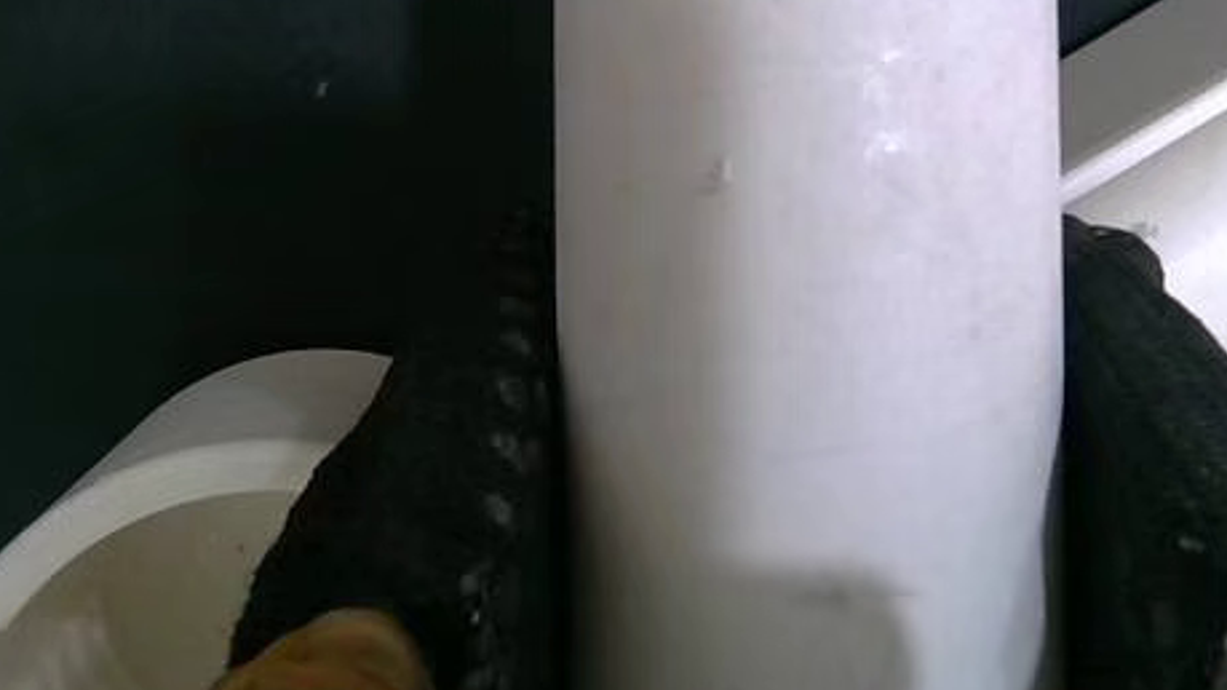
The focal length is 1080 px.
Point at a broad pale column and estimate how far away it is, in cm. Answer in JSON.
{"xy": [808, 164], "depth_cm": 6.4}
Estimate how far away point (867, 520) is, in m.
0.064
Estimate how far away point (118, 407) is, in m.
0.152
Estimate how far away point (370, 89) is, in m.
0.147
